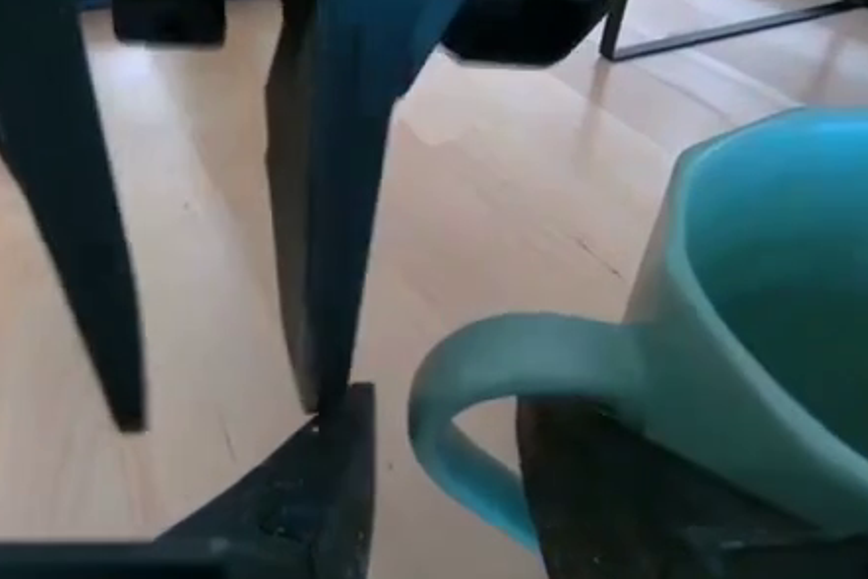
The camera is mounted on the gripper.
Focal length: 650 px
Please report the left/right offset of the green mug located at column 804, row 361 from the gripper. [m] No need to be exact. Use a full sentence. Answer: The TCP must translate sideways to align with the green mug located at column 804, row 361, by 0.08 meters to the right.
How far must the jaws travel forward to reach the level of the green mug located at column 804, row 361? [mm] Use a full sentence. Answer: The green mug located at column 804, row 361 lies ahead of the gripper tips, along the gripper axis, by 23 millimeters.
